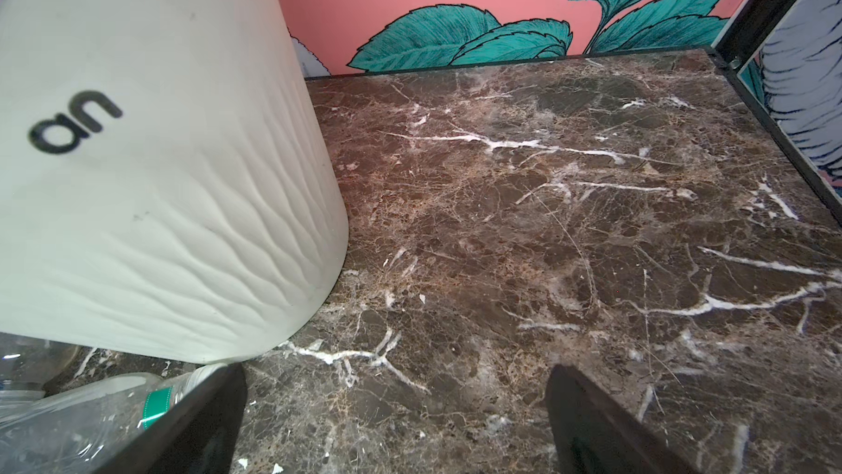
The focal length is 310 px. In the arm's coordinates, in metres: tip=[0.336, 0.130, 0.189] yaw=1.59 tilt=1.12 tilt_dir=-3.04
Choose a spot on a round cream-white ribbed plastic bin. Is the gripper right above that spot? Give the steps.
Round cream-white ribbed plastic bin: pixel (144, 206)
Where the gripper would land: (427, 428)
Gap right in the picture ≈ -0.094 m
Gap up in the picture ≈ 0.058 m
Picture right, in the arm's axes = (cos(yaw), sin(yaw)) = (cos(1.59), sin(1.59)) = (-0.019, 1.000)
Picture up, in the arm's axes = (-sin(yaw), cos(yaw)) = (-1.000, -0.019)
Move = gap right × picture right + gap up × picture up = -0.094 × (-0.019, 1.000) + 0.058 × (-1.000, -0.019) = (-0.056, -0.095) m
New position = tip + move = (0.336, 0.130) + (-0.056, -0.095) = (0.280, 0.035) m
Length of the move = √((-0.056)² + (-0.095)²) = 0.110 m
Lined up (within 0.02 m)? 0.110 ≥ 0.02, so no
